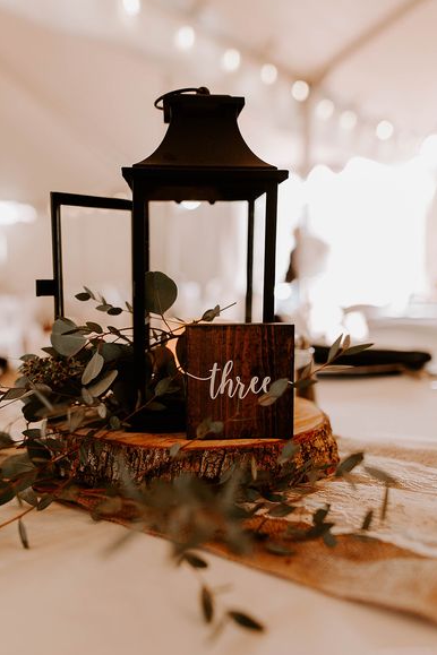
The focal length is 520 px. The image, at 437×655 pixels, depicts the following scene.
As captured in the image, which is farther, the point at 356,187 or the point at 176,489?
the point at 356,187

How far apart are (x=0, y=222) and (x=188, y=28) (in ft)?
11.5

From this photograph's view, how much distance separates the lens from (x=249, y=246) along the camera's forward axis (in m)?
0.71

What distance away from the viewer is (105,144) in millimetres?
4772

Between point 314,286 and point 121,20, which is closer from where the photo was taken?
point 121,20

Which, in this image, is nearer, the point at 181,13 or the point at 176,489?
the point at 176,489

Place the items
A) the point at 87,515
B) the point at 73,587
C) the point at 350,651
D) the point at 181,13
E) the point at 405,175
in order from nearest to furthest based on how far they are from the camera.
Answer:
the point at 350,651, the point at 73,587, the point at 87,515, the point at 181,13, the point at 405,175

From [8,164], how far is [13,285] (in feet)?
4.42

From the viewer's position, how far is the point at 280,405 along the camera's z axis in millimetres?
560

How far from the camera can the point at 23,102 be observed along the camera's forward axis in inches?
190

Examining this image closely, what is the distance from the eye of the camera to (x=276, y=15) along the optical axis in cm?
350

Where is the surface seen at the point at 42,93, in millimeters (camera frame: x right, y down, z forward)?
(-1517, -2015, 4560)

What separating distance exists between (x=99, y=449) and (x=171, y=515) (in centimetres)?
27

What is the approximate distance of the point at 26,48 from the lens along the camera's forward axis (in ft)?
13.7

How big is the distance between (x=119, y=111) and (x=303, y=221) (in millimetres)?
1841

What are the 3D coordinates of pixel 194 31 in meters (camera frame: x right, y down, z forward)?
(-0.17, -2.06, 3.71)

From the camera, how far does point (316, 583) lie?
36 centimetres

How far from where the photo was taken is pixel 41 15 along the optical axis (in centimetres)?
365

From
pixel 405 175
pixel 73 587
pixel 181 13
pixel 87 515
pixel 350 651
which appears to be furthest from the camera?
pixel 405 175

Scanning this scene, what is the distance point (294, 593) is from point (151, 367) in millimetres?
311

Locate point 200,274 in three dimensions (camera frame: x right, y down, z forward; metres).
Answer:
(-0.20, -0.58, 5.80)

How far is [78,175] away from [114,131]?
953mm

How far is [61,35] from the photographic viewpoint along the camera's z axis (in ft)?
13.0
